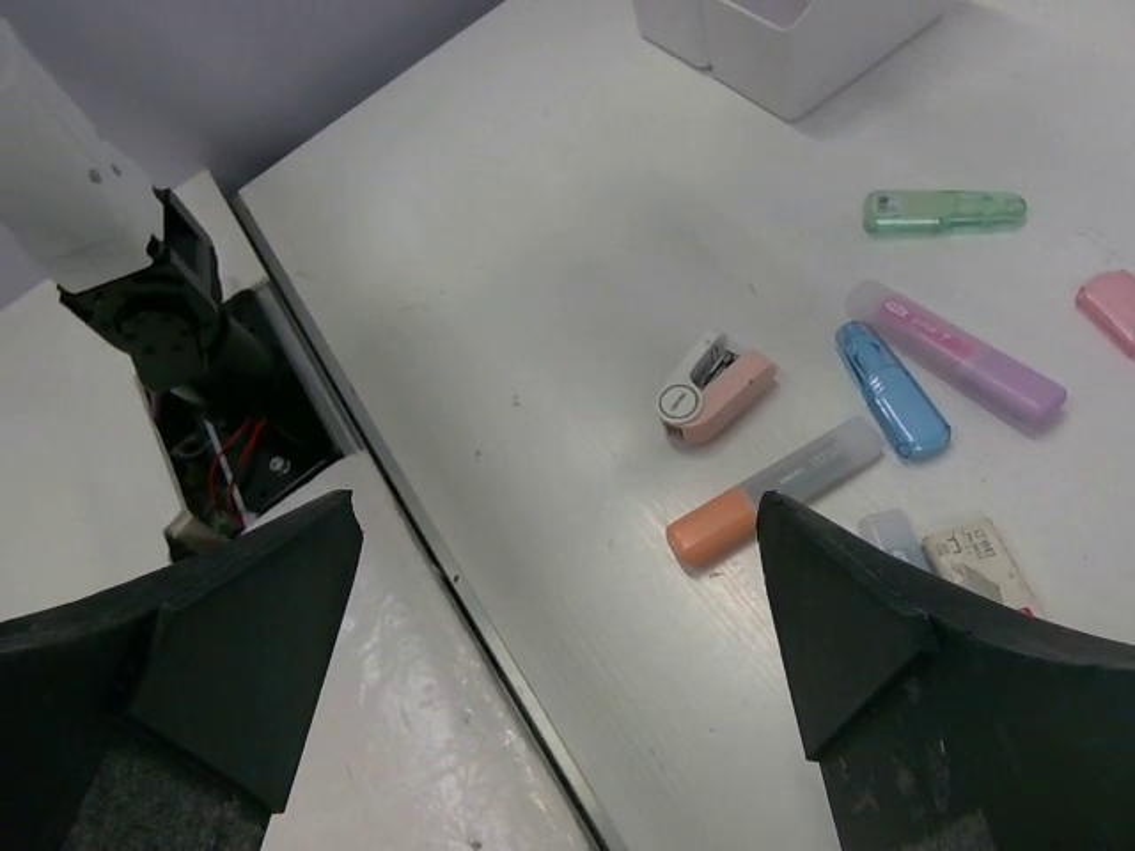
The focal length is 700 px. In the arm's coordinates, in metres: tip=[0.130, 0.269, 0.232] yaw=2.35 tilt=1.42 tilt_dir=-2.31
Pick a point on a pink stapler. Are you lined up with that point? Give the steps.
Pink stapler: pixel (719, 380)
Spot straight below the gripper: (714, 689)
Error right in the picture ≈ 0.020 m
Error up in the picture ≈ 0.151 m
Picture right, in the arm's axes = (cos(yaw), sin(yaw)) = (cos(2.35), sin(2.35)) = (-0.703, 0.711)
Picture up, in the arm's axes = (-sin(yaw), cos(yaw)) = (-0.711, -0.703)
Move = error right × picture right + error up × picture up = 0.020 × (-0.703, 0.711) + 0.151 × (-0.711, -0.703) = (-0.121, -0.092) m
Target = tip + move = (0.130, 0.269) + (-0.121, -0.092) = (0.009, 0.177) m
Length of the move = √((-0.121)² + (-0.092)²) = 0.152 m
Lined up (within 0.02 m)? 0.152 ≥ 0.02, so no
